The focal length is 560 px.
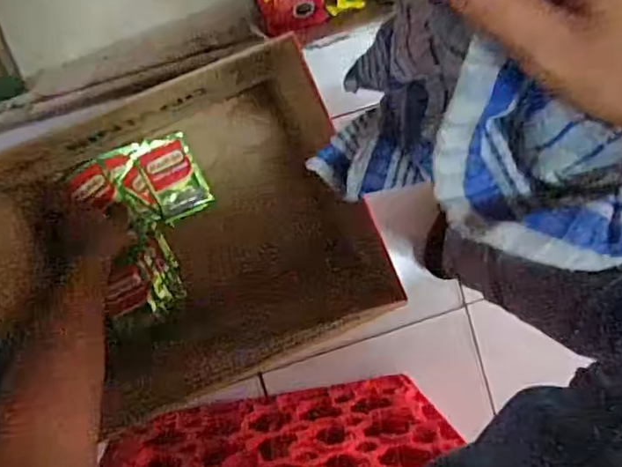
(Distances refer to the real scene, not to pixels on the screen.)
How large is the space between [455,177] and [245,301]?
533 millimetres

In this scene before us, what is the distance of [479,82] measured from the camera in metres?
0.236

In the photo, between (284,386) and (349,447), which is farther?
(284,386)

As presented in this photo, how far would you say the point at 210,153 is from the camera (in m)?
0.714

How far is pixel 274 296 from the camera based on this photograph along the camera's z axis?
0.769 meters

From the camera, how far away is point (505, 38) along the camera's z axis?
20.6cm

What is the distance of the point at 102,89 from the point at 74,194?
128mm

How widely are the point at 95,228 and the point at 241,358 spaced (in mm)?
256

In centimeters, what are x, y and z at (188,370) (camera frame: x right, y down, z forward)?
(-16.0, 17.9, 72.8)

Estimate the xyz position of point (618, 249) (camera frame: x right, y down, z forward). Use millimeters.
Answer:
(133, 7, 251)

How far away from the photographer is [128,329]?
0.692 m

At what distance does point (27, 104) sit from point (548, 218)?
0.574 m

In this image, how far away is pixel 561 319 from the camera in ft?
1.520

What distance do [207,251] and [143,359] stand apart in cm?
15.8

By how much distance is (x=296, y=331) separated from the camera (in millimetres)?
776

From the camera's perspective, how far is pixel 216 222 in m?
0.734

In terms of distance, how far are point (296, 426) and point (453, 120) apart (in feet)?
1.686

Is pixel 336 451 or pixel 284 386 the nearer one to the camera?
pixel 336 451

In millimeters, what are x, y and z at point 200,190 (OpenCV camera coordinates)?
(-142, -55, 714)

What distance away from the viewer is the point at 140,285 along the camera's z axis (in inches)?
27.68

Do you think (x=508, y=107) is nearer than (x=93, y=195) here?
Yes

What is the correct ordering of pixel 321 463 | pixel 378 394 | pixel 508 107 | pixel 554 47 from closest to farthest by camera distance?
pixel 554 47
pixel 508 107
pixel 321 463
pixel 378 394

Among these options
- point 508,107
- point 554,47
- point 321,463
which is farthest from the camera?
point 321,463
